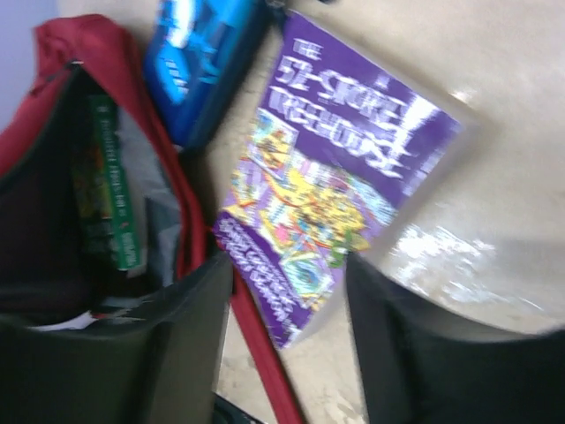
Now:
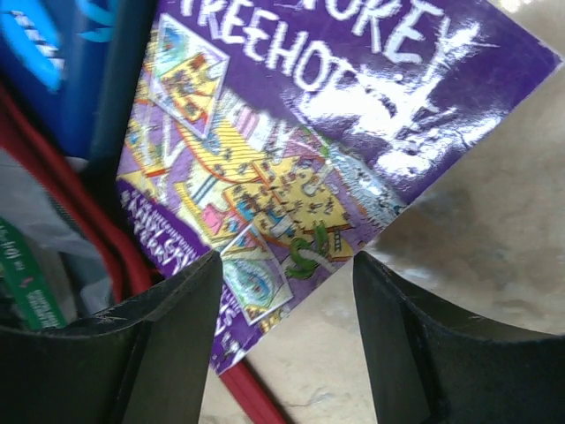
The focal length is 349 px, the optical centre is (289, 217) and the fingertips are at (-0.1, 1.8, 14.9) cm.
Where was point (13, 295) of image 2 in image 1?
[113, 233]
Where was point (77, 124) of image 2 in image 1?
[183, 125]
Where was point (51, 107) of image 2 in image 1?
[172, 113]
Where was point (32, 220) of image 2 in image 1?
[145, 176]
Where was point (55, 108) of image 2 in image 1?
[174, 114]
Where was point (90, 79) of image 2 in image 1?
[198, 102]
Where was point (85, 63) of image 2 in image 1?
[197, 93]
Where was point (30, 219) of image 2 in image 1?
[144, 176]
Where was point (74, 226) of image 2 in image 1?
[168, 184]
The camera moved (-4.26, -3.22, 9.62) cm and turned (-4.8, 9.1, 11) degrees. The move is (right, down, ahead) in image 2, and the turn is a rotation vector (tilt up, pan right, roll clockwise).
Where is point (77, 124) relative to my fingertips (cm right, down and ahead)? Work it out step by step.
Match in image 1: (183, 125)
Lens distortion: small, but the point shifts too little to triangulate reliably
Depth by eye: about 17.7 cm
Right of the camera: about -10.9 cm
Down from the camera: about -4.8 cm
From the fingertips = (right, down, depth) - fingertips = (-10.9, -4.8, 17.7) - (-0.1, 1.8, 14.9) = (-10.8, -6.6, 2.8) cm
Is that point where the fingertips would close? no
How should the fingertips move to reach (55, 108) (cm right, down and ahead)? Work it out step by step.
Match in image 1: (174, 114)
Lens distortion: small
Without the rotation = (174, 114) rotated by (4.8, -9.1, -11) degrees = (82, 105)
Disparity in x = 82 - 55 = 27 px
Pixels from centre = 82 - 289 = -207 px
Depth = (focal length * move right - pixels from centre * move ahead) / disparity = (349 * (-4.26) - (-207) * 9.62) / 27 = (-1486.74 - (-1991.34)) / 27 = 504.6 / 27 = 18.7 cm
Right of the camera: about -12.7 cm
Down from the camera: about -6.0 cm
From the fingertips = (right, down, depth) - fingertips = (-12.7, -6.0, 18.7) - (-0.1, 1.8, 14.9) = (-12.6, -7.8, 3.8) cm
Is that point where the fingertips would close? no
